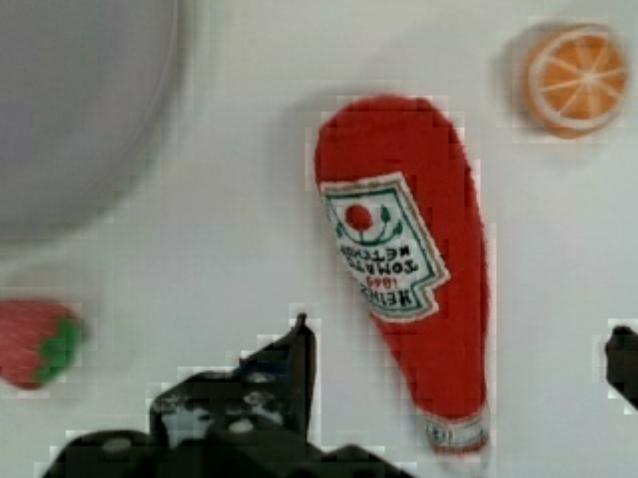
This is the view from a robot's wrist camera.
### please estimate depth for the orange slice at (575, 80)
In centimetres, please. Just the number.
27.5

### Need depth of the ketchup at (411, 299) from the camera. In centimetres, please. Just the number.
27.6

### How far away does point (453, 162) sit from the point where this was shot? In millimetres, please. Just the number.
264

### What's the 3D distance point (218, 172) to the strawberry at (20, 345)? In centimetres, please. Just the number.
12.3

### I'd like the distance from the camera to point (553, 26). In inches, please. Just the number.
11.5

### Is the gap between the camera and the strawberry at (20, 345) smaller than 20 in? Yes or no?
Yes.

